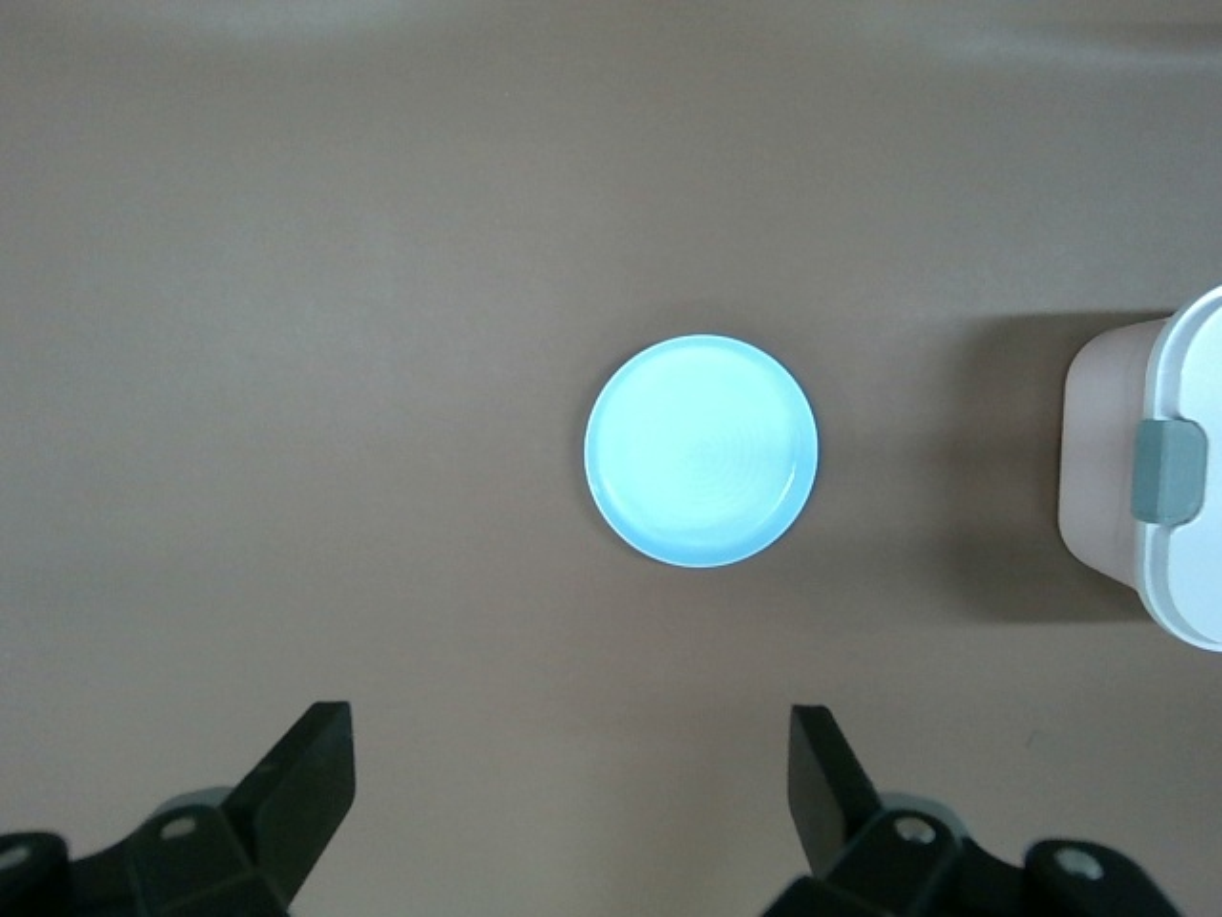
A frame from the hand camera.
the blue plate located at (x=701, y=434) width across	186 mm
